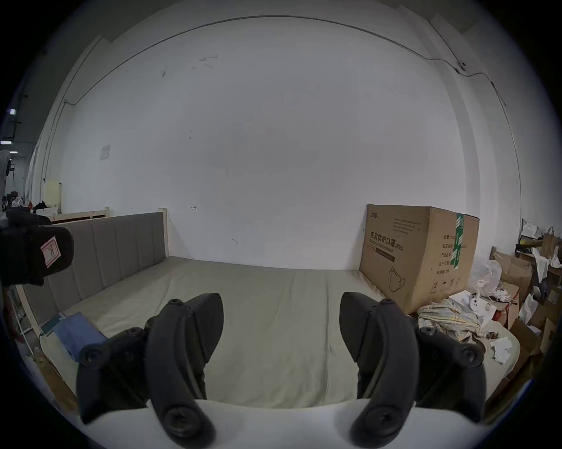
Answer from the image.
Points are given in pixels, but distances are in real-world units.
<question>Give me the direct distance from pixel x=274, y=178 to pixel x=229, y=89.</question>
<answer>83.4 centimeters</answer>
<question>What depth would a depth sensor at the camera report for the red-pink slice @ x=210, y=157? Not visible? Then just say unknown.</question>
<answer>unknown</answer>
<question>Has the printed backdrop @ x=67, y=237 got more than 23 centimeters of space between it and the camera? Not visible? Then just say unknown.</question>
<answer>unknown</answer>
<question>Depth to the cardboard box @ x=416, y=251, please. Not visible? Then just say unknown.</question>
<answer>It's about 56.0 centimeters away.</answer>
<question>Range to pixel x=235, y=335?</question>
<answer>That's 45.9 centimeters.</answer>
